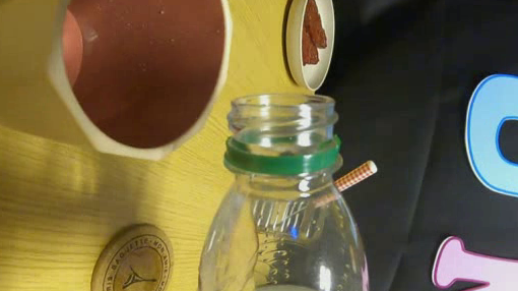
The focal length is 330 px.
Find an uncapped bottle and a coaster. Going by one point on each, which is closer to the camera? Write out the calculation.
Uncapped bottle: pixel (282, 273), depth ≈ 9.1 cm
Coaster: pixel (132, 273), depth ≈ 22.4 cm
Compare the depths: 9.1 < 22.4
Closer to the camera: uncapped bottle
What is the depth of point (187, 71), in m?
0.12
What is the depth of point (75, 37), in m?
0.13
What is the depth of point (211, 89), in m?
0.11
